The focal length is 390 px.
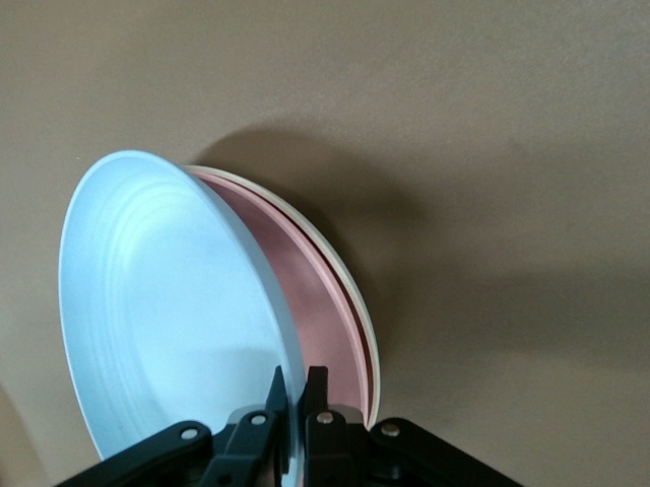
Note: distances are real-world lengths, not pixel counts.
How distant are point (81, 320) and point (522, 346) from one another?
0.24 m

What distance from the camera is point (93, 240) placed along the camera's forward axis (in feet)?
0.72

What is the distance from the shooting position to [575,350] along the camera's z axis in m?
0.16

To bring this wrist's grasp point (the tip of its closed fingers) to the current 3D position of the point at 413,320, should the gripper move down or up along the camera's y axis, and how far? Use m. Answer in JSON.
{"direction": "up", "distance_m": 0.023}

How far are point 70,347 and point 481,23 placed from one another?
0.27 m

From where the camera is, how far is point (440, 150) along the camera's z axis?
16.5 cm

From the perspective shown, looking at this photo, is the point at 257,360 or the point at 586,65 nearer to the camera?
the point at 586,65

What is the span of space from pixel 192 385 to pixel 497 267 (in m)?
0.18

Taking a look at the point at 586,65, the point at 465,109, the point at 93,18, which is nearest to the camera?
the point at 586,65

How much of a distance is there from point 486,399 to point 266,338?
0.11 m

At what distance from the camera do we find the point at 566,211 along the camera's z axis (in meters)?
0.15

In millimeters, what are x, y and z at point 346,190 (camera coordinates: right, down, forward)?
(9, -26, 188)

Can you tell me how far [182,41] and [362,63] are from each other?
0.10 metres

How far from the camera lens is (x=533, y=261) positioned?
16.1 centimetres

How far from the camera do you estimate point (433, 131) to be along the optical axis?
0.16 metres

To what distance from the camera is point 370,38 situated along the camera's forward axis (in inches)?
6.47

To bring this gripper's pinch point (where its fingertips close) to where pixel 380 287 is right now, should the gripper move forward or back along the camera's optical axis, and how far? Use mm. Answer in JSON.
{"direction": "forward", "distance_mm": 32}

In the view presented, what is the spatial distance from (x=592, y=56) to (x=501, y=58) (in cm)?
2.9

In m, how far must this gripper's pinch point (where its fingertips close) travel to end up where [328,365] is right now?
0.03

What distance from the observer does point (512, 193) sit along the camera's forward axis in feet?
0.52

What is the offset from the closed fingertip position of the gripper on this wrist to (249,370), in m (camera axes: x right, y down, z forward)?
(-0.030, 0.005, 0.039)

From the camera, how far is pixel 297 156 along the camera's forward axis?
0.20 metres

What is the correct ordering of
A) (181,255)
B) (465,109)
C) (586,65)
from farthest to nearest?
(181,255)
(465,109)
(586,65)

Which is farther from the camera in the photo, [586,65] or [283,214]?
[283,214]

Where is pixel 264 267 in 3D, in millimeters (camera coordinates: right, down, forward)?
(-23, 8, 144)

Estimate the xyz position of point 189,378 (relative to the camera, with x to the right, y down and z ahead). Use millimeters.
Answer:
(-81, 78, 229)
